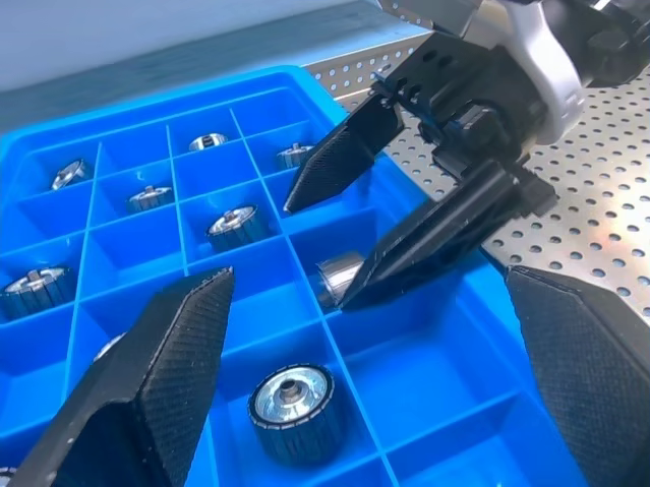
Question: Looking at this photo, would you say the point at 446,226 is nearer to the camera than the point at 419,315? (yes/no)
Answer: yes

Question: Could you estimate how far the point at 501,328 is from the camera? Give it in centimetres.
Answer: 14

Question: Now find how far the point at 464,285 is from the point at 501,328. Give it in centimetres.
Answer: 2

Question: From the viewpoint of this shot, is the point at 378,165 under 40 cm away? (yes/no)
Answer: yes

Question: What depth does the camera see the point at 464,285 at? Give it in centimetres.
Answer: 15

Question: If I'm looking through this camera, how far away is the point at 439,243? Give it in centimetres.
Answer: 14

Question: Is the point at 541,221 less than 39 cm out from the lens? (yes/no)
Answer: yes

